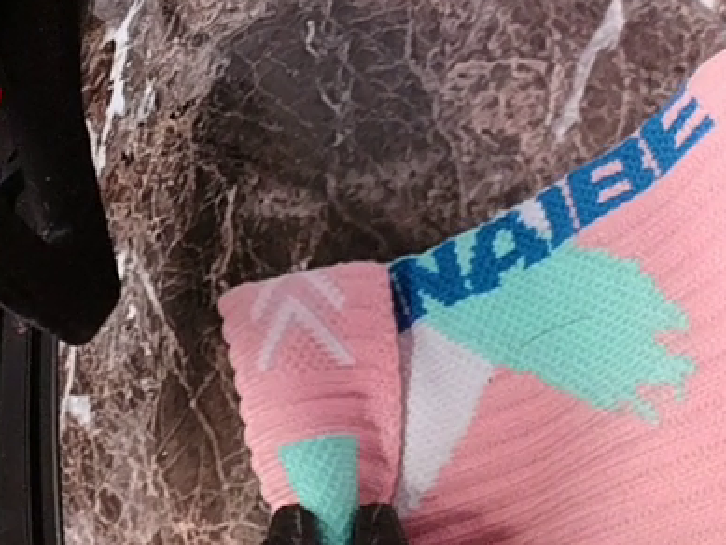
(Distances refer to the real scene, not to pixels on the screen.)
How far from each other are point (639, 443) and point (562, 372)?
16mm

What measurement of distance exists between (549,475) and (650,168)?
0.046 m

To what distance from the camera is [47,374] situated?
18.1 centimetres

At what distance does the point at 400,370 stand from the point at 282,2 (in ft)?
0.394

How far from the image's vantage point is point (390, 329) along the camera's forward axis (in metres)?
0.105

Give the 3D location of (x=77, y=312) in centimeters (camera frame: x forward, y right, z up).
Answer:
(9.1, -4.3, -0.7)

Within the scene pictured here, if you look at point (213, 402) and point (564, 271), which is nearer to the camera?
point (564, 271)

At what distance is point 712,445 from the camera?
7.0cm

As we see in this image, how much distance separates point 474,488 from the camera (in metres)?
0.092

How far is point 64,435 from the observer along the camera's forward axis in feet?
0.547

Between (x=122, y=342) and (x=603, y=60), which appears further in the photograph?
(x=122, y=342)

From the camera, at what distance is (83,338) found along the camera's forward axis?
93 millimetres

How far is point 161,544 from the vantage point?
5.23 inches

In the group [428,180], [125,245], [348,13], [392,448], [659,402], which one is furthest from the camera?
[125,245]

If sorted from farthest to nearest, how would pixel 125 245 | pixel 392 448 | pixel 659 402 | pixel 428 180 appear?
pixel 125 245 > pixel 428 180 > pixel 392 448 > pixel 659 402

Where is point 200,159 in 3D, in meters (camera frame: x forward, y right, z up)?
(0.170, -0.045, 0.031)

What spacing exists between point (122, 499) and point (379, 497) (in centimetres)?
8.2

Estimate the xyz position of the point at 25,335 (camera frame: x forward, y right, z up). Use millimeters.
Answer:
(197, -114, -23)

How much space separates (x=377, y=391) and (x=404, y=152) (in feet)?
0.171

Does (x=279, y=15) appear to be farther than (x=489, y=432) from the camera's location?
Yes

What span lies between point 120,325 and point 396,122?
0.306ft

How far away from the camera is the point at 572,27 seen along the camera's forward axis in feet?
0.378

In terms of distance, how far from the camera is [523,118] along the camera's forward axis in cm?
11.6
